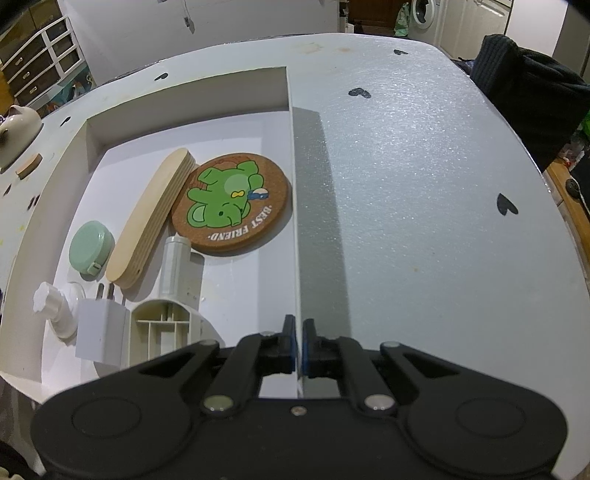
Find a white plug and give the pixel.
x=100, y=332

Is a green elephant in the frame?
yes

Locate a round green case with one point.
x=90, y=245

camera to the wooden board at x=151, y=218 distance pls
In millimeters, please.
approx. 186 mm

